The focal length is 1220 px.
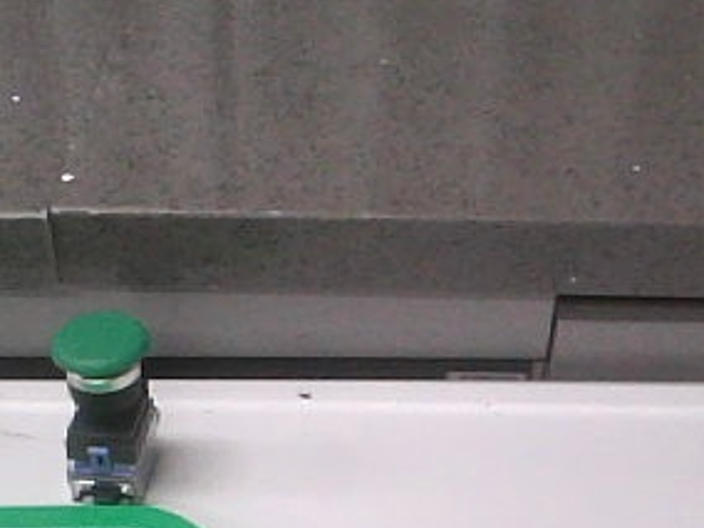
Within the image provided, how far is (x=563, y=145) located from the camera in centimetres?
58.7

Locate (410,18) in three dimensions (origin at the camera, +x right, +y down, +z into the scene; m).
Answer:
(0.034, -0.143, 0.721)

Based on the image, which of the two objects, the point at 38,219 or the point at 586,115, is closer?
the point at 38,219

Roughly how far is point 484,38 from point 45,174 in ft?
0.90

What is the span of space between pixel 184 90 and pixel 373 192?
13.7 centimetres

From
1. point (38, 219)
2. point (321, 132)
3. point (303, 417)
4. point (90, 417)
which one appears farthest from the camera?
point (321, 132)

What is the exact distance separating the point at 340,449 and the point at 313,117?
0.17 metres

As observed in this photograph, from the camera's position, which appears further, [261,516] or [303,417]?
[303,417]

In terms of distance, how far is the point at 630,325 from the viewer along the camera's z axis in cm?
57.2

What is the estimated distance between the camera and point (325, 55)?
67.1 cm

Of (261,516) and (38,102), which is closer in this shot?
(261,516)

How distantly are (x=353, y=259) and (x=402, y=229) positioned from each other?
26 mm

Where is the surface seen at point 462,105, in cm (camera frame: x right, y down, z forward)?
(5.6, -8.0, 62.1)

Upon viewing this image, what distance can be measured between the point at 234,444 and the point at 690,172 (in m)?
0.24

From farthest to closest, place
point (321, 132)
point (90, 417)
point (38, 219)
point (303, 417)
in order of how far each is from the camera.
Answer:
1. point (321, 132)
2. point (303, 417)
3. point (38, 219)
4. point (90, 417)

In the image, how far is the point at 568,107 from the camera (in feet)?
2.04

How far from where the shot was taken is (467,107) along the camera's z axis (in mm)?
619

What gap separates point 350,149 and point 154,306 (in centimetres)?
11.7

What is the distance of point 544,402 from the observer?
1.860 feet

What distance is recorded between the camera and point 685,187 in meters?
0.56

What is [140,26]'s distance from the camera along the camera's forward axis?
2.287 ft

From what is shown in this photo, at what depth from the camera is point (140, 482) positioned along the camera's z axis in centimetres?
50.3

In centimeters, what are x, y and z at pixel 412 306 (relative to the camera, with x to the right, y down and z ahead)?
(2.8, 2.0, 56.5)
